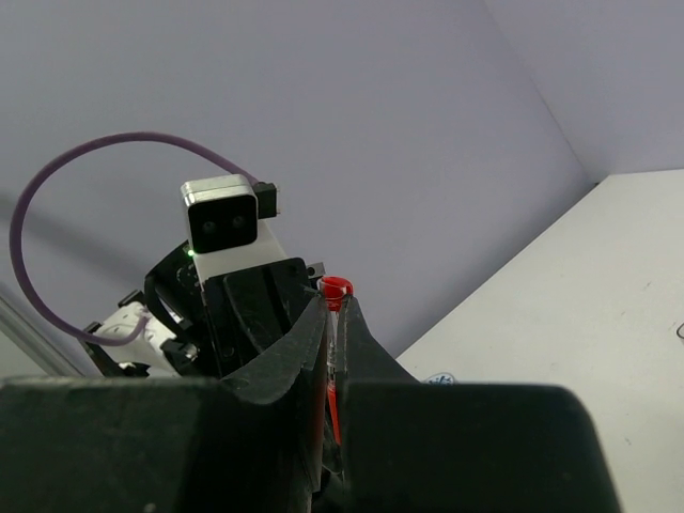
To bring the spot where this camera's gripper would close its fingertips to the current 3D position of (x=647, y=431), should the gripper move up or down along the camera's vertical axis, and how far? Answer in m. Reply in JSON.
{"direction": "down", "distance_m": 0.146}

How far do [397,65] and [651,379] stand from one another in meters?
0.65

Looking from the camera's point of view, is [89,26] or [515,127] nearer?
[89,26]

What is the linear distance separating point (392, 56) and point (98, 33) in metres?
0.50

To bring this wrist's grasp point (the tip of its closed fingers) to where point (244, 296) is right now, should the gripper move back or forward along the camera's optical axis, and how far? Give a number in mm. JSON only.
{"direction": "forward", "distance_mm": 92}

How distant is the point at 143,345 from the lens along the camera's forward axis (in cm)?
44.7

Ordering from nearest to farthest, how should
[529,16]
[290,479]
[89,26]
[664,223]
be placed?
[290,479] → [664,223] → [89,26] → [529,16]

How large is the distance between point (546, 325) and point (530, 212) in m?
0.36

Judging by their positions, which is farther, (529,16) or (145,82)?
(529,16)

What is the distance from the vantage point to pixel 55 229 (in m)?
0.67

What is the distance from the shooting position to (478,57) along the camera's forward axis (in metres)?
0.83

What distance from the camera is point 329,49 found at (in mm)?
758

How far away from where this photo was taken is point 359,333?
106mm

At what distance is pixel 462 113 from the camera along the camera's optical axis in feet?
2.73

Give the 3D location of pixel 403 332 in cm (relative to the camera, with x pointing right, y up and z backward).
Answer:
(10.5, -16.0, -84.5)

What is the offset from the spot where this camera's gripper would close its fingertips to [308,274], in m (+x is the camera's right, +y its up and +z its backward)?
(-0.023, 0.005, -0.132)

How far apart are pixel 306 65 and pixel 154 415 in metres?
0.80

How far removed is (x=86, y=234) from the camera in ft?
2.25

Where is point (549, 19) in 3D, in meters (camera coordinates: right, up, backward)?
(0.343, 0.403, -0.716)

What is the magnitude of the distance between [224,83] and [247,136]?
9.5cm

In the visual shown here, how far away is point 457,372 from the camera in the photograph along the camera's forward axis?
0.64 meters

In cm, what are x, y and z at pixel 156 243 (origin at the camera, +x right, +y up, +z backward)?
(-33.1, 1.7, -71.0)

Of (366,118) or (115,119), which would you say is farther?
(366,118)

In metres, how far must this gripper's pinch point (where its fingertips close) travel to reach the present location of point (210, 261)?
0.14

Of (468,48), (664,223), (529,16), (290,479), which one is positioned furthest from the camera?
(468,48)

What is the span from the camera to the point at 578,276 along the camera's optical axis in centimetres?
64.4

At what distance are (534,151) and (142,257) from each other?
78.9 cm
